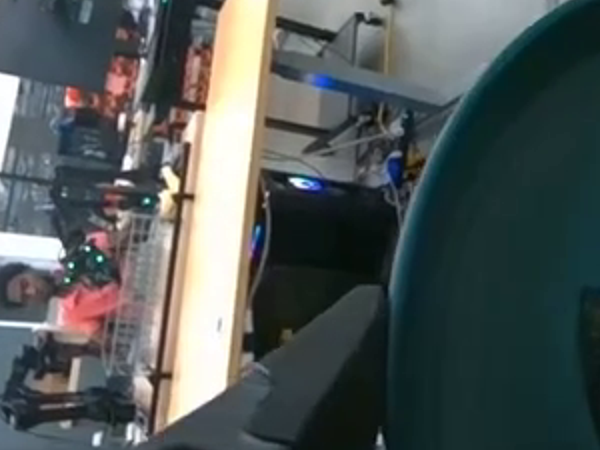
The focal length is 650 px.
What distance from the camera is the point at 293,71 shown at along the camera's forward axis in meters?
2.044

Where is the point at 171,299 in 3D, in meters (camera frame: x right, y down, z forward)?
(-0.413, 0.243, 2.283)

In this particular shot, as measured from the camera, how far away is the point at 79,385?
2710 mm

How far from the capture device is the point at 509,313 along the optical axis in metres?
0.115

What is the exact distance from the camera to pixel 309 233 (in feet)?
7.943

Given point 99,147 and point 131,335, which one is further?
point 99,147

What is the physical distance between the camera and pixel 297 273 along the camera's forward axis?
2254 millimetres

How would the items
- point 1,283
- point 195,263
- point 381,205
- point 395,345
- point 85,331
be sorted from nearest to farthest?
point 395,345 → point 195,263 → point 381,205 → point 85,331 → point 1,283

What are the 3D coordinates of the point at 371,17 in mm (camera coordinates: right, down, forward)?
(325, -950, 2922)

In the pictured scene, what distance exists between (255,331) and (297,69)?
829 mm

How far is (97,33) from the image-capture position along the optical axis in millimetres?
2653

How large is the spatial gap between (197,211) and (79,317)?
1.021 metres

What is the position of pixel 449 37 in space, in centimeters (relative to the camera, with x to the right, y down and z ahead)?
(55.2, -70.0, 233.3)

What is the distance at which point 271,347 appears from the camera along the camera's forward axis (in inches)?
82.88

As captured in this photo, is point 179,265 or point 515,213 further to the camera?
point 179,265

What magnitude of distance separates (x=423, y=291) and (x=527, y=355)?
0.079 ft

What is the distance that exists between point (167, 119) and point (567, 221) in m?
2.867

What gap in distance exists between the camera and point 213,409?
6.8cm

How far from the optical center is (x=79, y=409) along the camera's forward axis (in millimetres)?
2565

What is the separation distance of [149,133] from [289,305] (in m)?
1.218

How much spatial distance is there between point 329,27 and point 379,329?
137.13 inches

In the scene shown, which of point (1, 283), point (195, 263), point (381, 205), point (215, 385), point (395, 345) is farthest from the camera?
point (1, 283)

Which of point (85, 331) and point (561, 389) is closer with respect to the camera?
point (561, 389)
